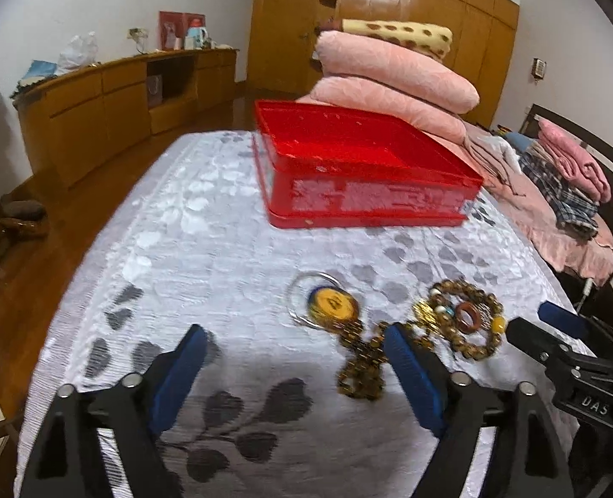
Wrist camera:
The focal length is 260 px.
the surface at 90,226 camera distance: 837 millimetres.
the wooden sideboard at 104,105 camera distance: 968 millimetres.
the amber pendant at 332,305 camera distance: 164 millimetres.
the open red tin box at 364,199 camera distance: 225 millimetres.
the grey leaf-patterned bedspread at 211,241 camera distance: 202 millimetres.
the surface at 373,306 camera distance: 181 millimetres.
